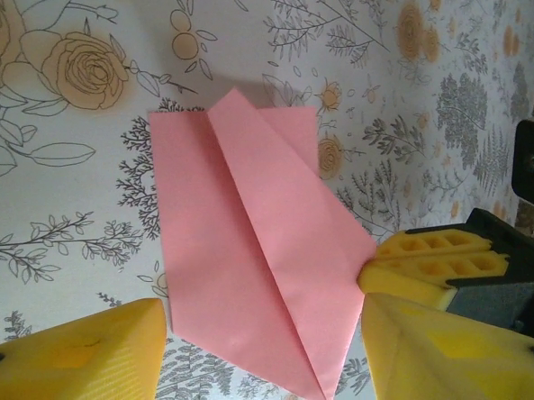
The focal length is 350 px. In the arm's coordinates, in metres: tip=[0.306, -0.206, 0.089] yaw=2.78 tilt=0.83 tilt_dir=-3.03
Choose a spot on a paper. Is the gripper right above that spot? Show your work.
Paper: at (248, 211)
Spot straight below the gripper: (141, 254)
Error right in the image: about 0.045 m
Error up in the image: about 0.015 m
Image right, in the arm's axes = (cos(yaw), sin(yaw)) = (cos(2.78), sin(2.78)) = (-0.935, 0.354)
Image up, in the arm's axes = (-sin(yaw), cos(yaw)) = (-0.354, -0.935)
Move = error right * image right + error up * image up = 0.045 * (-0.935, 0.354) + 0.015 * (-0.354, -0.935) = (-0.047, 0.002) m
Target = tip + move = (0.306, -0.206) + (-0.047, 0.002) = (0.259, -0.204) m
Distance to move = sqrt((-0.047)^2 + 0.002^2) = 0.047 m
Lined up (within 0.02 m)? 0.047 >= 0.02, so no
